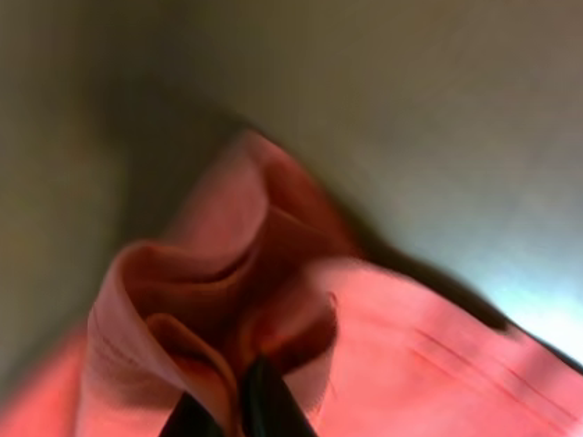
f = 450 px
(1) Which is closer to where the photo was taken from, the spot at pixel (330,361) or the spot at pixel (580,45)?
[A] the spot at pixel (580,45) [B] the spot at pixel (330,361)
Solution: [A] the spot at pixel (580,45)
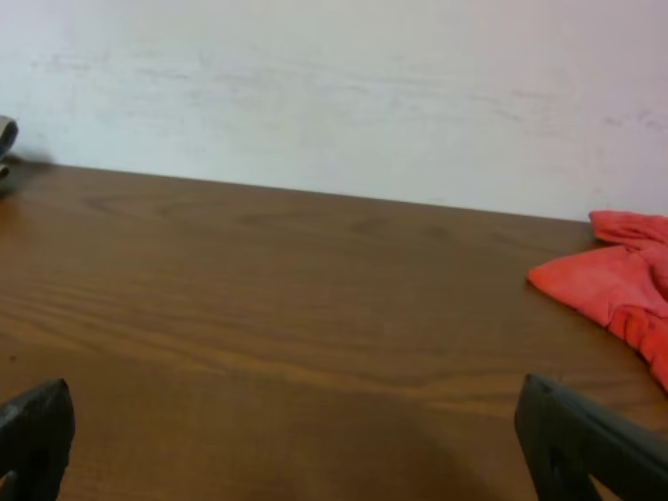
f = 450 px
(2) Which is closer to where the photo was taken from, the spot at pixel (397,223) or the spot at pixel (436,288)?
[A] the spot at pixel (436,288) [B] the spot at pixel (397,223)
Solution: [A] the spot at pixel (436,288)
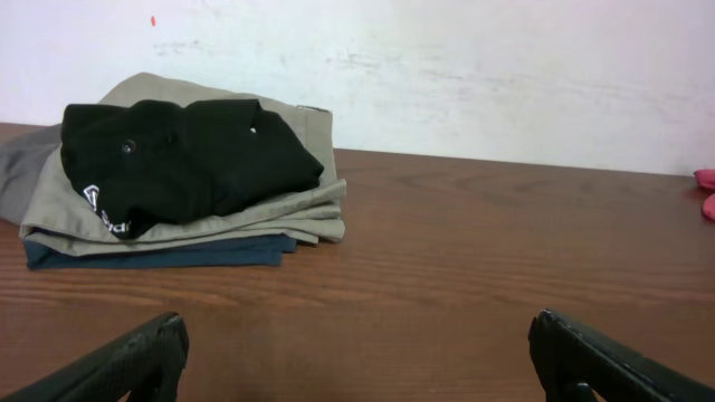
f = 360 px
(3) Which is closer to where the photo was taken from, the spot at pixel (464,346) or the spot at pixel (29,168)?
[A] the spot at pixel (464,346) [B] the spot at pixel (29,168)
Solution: [A] the spot at pixel (464,346)
